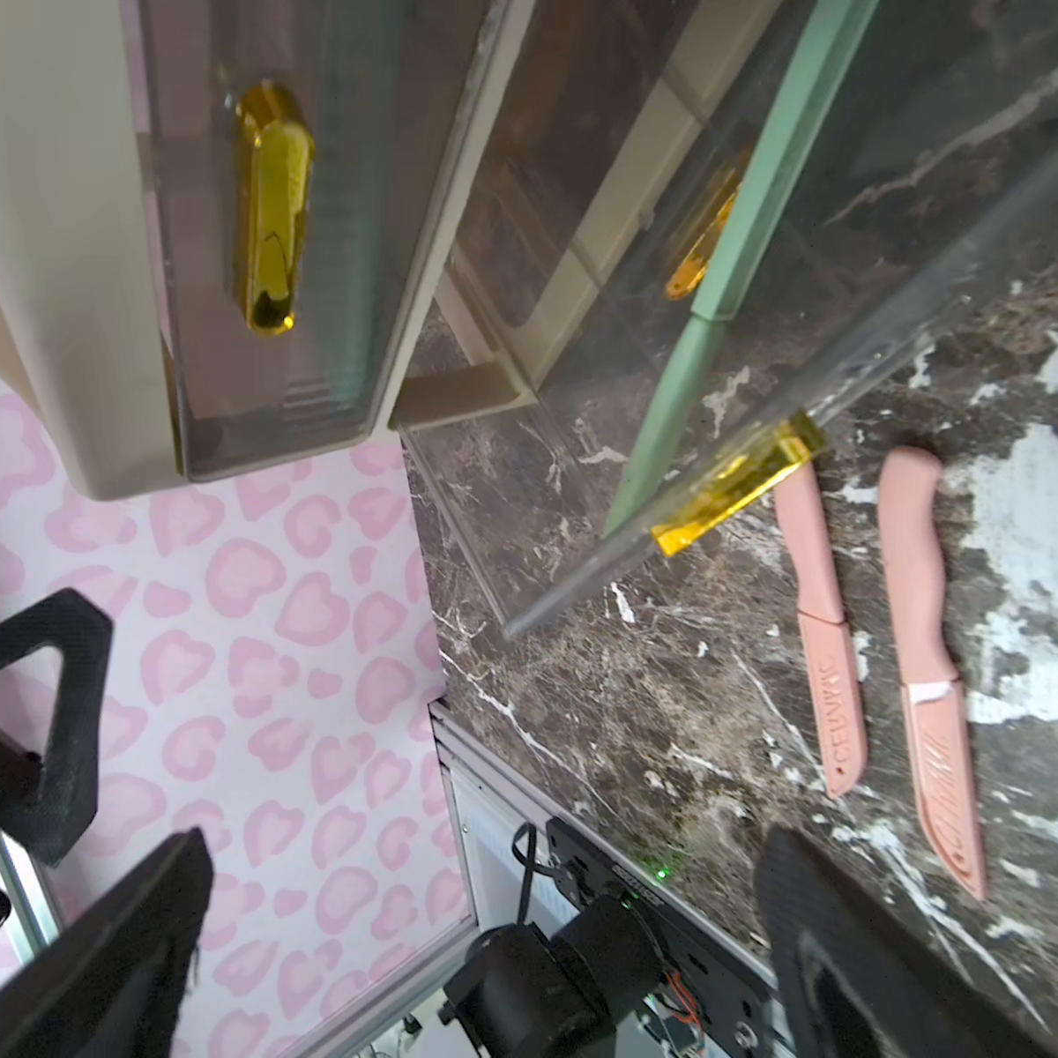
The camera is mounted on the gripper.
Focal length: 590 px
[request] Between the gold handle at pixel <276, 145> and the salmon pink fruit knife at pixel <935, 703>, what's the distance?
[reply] 27.7cm
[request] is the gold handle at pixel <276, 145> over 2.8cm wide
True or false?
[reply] false
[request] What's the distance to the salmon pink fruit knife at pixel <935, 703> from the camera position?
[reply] 22.9cm
